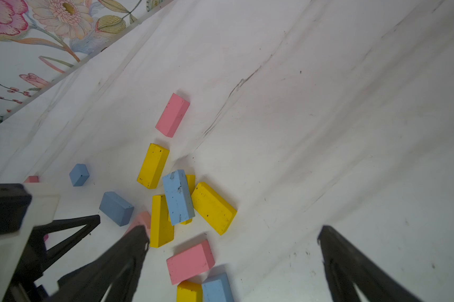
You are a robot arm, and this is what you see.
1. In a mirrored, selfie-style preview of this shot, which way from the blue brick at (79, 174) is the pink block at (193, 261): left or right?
left
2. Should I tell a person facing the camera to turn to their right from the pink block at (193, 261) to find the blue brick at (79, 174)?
yes
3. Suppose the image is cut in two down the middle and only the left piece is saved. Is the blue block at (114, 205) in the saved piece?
yes
